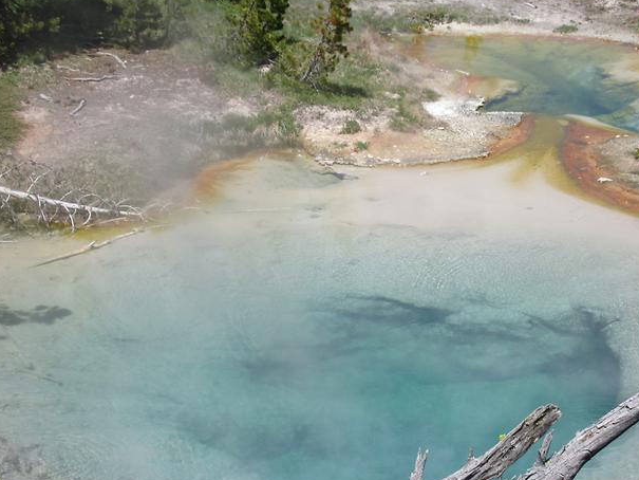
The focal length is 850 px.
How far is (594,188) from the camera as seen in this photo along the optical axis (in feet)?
66.5

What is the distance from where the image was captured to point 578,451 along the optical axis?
399 cm

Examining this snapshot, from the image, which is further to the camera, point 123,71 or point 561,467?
point 123,71

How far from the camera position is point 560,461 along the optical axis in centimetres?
396

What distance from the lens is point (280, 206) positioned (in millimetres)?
19270

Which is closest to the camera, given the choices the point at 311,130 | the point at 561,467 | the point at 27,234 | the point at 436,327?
the point at 561,467

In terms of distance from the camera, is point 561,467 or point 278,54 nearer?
point 561,467

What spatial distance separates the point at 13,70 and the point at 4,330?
10916 mm

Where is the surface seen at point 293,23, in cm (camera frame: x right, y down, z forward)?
(-89, -746, 2997)

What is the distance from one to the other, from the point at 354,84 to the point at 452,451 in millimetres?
15975

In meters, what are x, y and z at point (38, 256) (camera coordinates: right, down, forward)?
(-5.55, 0.33, 17.26)

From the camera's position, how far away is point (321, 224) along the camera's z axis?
18385mm

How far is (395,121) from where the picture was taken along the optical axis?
77.9 feet

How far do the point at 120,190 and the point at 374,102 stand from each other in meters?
8.50

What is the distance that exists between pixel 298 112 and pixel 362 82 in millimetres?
3164

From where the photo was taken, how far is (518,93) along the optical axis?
26866mm

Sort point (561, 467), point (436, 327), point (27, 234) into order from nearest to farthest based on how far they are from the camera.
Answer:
point (561, 467) → point (436, 327) → point (27, 234)

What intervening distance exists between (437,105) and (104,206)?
1098 centimetres

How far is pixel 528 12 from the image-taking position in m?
35.0

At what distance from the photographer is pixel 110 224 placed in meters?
18.6

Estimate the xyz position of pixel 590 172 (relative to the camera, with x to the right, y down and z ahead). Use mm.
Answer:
(6811, -1687, 21152)

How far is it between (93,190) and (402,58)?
1325 centimetres
